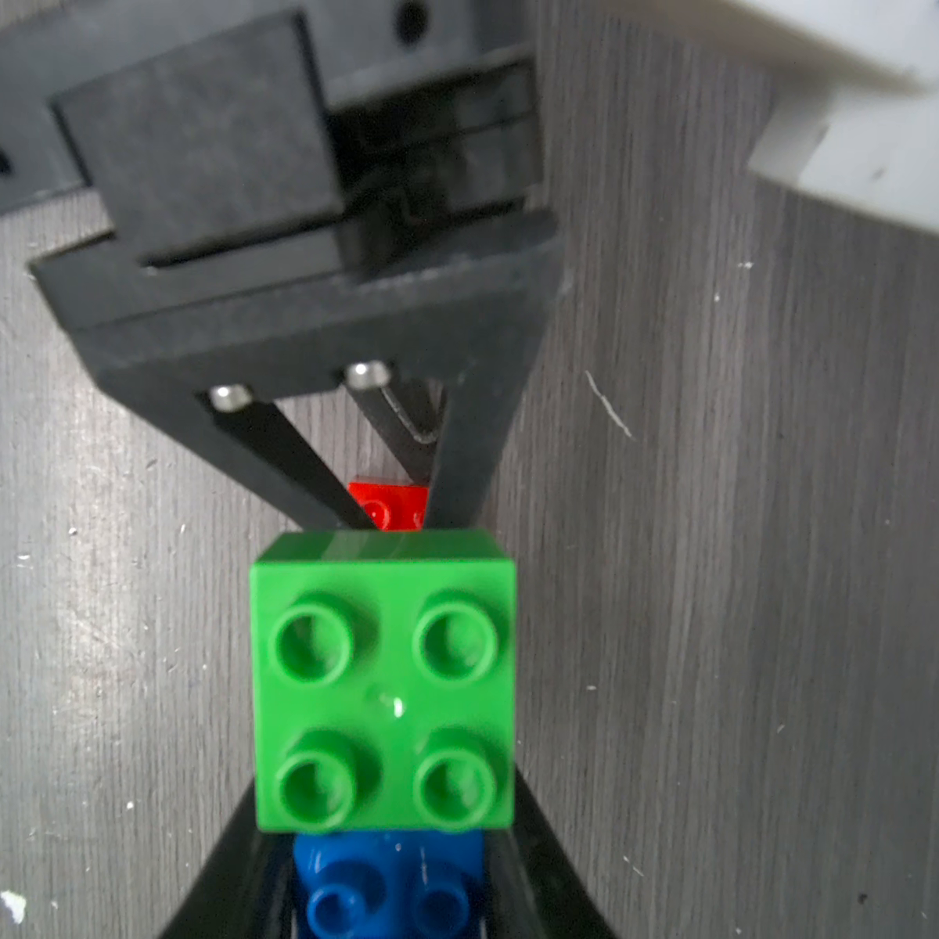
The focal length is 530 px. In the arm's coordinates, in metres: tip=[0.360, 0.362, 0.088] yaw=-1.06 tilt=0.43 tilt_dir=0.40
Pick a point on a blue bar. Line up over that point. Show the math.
Blue bar: at (386, 884)
Where the gripper would land: (409, 773)
Gap right in the image ≈ -0.003 m
Gap up in the image ≈ -0.006 m
Image right, in the arm's axes = (cos(yaw), sin(yaw)) = (cos(-1.06), sin(-1.06)) = (0.489, -0.872)
Image up, in the arm's axes = (-sin(yaw), cos(yaw)) = (0.872, 0.489)
Move = gap right · image right + gap up · image up = -0.003 · (0.489, -0.872) + (-0.006) · (0.872, 0.489) = (-0.007, 0.000) m
Goal = tip + move = (0.360, 0.362) + (-0.007, 0.000) = (0.353, 0.362) m
Length of the move = √((-0.007)² + 0.000²) = 0.007 m
Lined up before moving (within 0.02 m)? 0.007 < 0.02, so yes
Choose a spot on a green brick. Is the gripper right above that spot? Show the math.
Green brick: at (382, 678)
Where the gripper would land: (409, 773)
Gap right in the image ≈ -0.005 m
Gap up in the image ≈ 0.028 m
Image right, in the arm's axes = (cos(yaw), sin(yaw)) = (cos(-1.06), sin(-1.06)) = (0.489, -0.872)
Image up, in the arm's axes = (-sin(yaw), cos(yaw)) = (0.872, 0.489)
Move = gap right · image right + gap up · image up = -0.005 · (0.489, -0.872) + 0.028 · (0.872, 0.489) = (0.022, 0.018) m
Goal = tip + move = (0.360, 0.362) + (0.022, 0.018) = (0.382, 0.380) m
Length of the move = √(0.022² + 0.018²) = 0.028 m
Lined up (within 0.02 m)? 0.028 ≥ 0.02, so no
